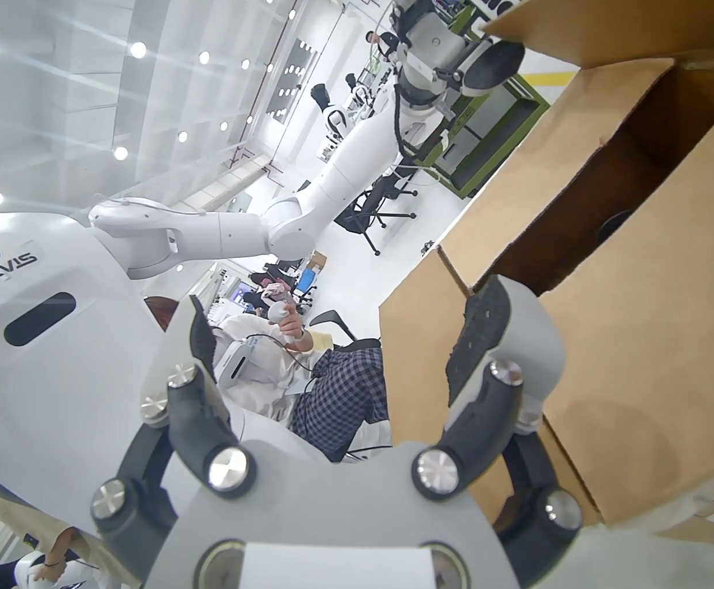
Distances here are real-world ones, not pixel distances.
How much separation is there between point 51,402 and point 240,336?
776 mm

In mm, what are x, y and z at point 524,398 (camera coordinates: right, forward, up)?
(47, 79, -29)

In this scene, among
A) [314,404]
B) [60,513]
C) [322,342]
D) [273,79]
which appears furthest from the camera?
[273,79]

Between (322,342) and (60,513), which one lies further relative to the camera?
(322,342)

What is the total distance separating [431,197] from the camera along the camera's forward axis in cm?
254.1

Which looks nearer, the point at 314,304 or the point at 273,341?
the point at 273,341

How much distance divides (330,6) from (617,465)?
276.59 inches

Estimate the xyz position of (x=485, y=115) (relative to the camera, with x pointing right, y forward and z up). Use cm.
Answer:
(75.7, 154.8, 105.7)

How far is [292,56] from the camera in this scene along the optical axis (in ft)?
16.275

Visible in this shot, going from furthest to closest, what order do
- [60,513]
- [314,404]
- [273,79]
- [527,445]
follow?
[273,79] → [314,404] → [60,513] → [527,445]

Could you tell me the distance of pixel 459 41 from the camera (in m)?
0.260

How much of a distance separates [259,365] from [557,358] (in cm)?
99.3

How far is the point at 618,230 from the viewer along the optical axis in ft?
0.529

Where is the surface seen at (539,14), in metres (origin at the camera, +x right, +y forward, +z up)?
(0.132, 0.171, 0.200)

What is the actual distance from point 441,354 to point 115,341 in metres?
0.352

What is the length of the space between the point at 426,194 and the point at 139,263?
2.608 metres

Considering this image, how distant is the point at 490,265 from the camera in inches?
9.88

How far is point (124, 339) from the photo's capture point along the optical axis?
0.985ft

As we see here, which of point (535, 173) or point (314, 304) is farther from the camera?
point (314, 304)

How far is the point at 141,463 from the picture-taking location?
0.210ft

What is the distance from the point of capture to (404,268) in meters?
2.308

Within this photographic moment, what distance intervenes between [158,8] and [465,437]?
5.313 m

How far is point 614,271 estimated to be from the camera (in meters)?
0.154
